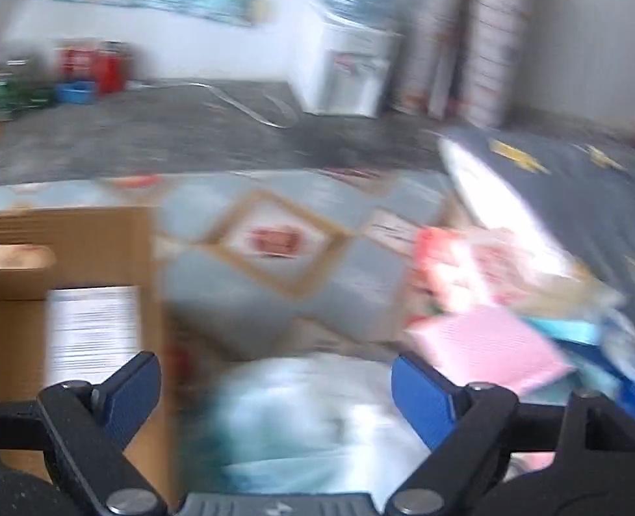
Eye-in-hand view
In this image, the depth of the spot at pixel <484, 73> is roughly 5.8 feet.
In this image, the depth of the spot at pixel <88, 390> is roughly 0.3 feet.
In this image, the depth of the spot at pixel <255, 82> is roughly 5.9 feet.
In this image, the depth of the spot at pixel <99, 349> is roughly 1.2 feet.
In this image, the depth of the spot at pixel <624, 116> is roughly 7.7 feet.
In this image, the depth of the spot at pixel <431, 75> is roughly 5.9 feet.
The segment joining the spot at pixel <255, 82> and the spot at pixel <431, 75> has a length of 2.3 feet.
The real-world distance between the spot at pixel <88, 390> and the spot at pixel <99, 349> is approximately 1.0 feet.
